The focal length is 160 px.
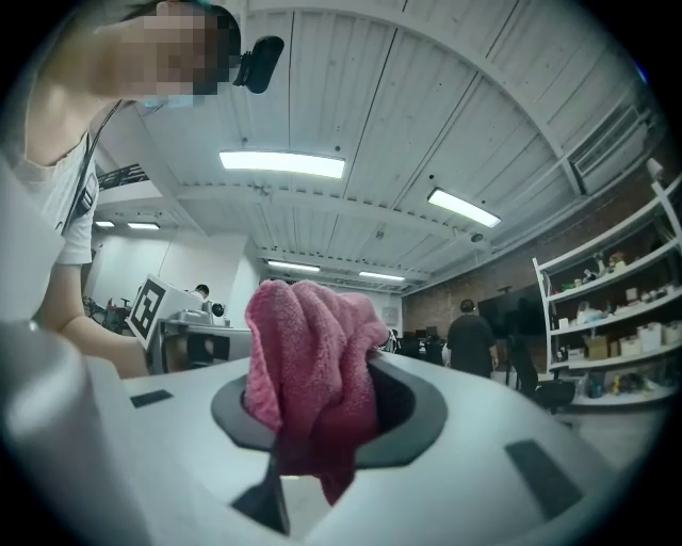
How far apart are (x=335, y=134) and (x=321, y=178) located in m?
0.640

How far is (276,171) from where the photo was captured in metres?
1.886

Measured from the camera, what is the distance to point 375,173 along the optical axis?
184.1 cm

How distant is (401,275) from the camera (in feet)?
14.812

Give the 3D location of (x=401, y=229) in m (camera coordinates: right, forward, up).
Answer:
(1.215, 2.935, 0.811)

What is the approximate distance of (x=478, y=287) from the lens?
3.009 metres

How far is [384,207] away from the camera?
240.7 centimetres

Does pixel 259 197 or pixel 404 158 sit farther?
pixel 259 197

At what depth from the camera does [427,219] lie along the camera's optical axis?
252.0cm

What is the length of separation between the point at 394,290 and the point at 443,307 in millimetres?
1723

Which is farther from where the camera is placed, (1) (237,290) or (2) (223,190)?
(1) (237,290)

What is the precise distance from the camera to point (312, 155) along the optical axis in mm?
1269

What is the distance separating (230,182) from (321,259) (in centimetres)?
285.3

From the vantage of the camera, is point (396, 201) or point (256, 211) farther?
point (256, 211)

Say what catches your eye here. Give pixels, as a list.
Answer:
- cloth (307, 346)

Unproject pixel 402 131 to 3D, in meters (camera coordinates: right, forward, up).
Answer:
(0.666, 1.295, 1.456)

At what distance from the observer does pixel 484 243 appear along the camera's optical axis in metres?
2.738

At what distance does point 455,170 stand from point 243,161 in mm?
2455
